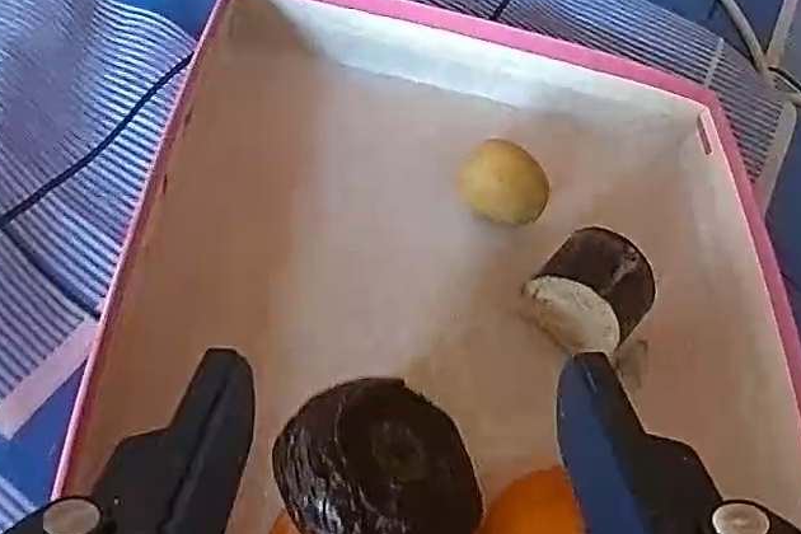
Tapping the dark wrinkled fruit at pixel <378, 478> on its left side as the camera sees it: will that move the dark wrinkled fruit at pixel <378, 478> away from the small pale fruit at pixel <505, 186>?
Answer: No
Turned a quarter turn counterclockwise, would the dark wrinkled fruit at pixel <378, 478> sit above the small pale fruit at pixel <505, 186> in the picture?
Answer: No
